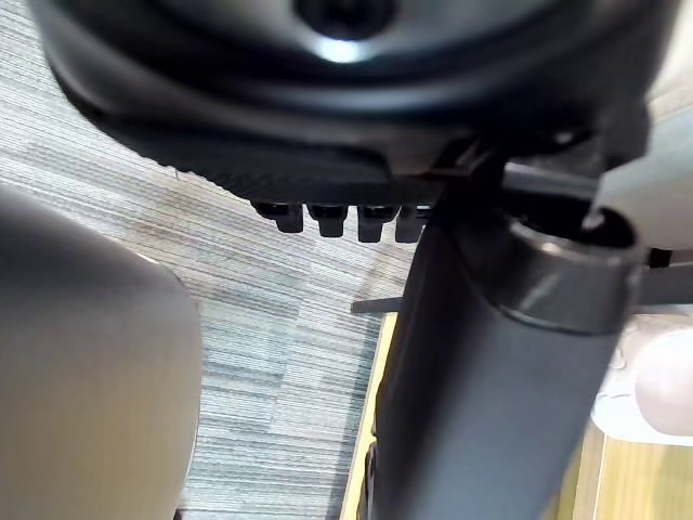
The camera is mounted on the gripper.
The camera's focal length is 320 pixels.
**Question:** From the camera, how far is the point at [216, 464]?
[1] 0.247 m [2] 0.523 m
**Answer:** 2

**Question:** Work out how far the point at [147, 179] is from the camera's viewpoint.
[1] 0.272 m [2] 0.501 m [3] 0.922 m [4] 1.698 m
**Answer:** 2

**Question:** Judge whether the point at [252, 405] lies more than 0.8 m away from the camera.
[1] Yes [2] No
**Answer:** 2

**Question:** Is the point at [77, 118] more distant from the camera than 1.1 m?
[1] Yes [2] No
**Answer:** 2

**Question:** need distance the point at [211, 241] to the point at [186, 210]
[1] 0.134 m [2] 0.060 m [3] 0.201 m [4] 0.090 m
**Answer:** 2

**Question:** What's the spatial distance between the point at [77, 118] and the point at [264, 470]?
[1] 0.381 m [2] 0.143 m [3] 0.621 m [4] 0.234 m
**Answer:** 3

**Question:** Estimate how far from the lens the point at [186, 210] is.
[1] 0.748 m [2] 0.521 m [3] 1.073 m
**Answer:** 2

**Question:** Any idea how far the point at [252, 405] is from the point at [216, 464]?
[1] 0.219 m [2] 0.048 m [3] 0.469 m [4] 0.102 m
**Answer:** 4

